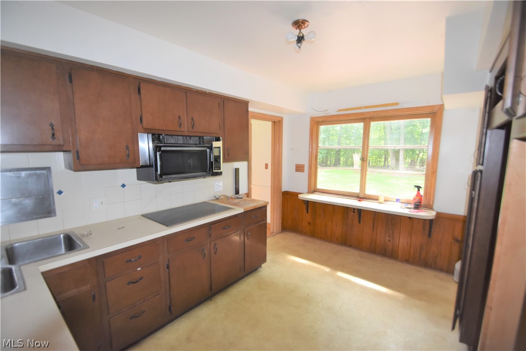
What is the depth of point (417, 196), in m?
2.723
